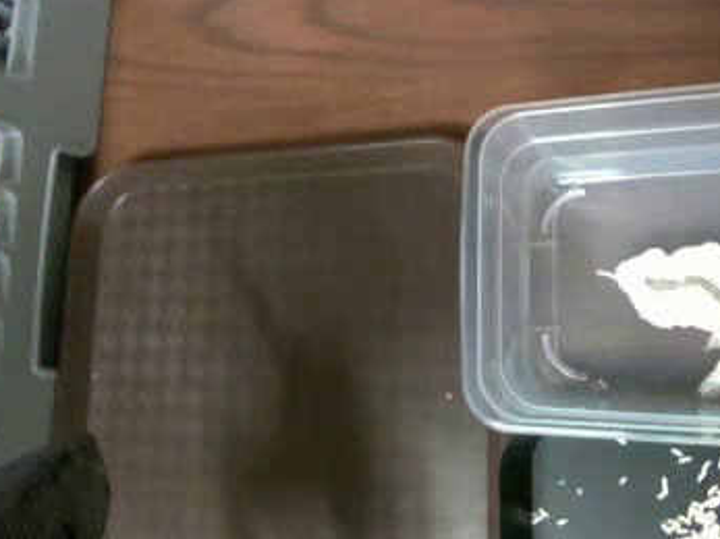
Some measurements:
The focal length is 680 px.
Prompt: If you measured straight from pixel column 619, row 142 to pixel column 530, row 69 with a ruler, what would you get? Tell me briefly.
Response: Roughly 91mm in a straight line.

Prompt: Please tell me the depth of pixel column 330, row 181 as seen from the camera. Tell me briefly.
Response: The camera is 416mm from pixel column 330, row 181.

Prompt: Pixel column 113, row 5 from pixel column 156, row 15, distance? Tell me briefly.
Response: Roughly 43mm.

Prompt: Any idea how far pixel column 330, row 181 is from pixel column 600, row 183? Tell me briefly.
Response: Roughly 161mm in a straight line.

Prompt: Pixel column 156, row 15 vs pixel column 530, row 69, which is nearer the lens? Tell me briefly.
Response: Pixel column 530, row 69 sits closer.

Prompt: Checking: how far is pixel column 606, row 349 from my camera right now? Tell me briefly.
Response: Its depth is about 338mm.

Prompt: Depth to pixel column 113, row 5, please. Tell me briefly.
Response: 509mm from the camera.

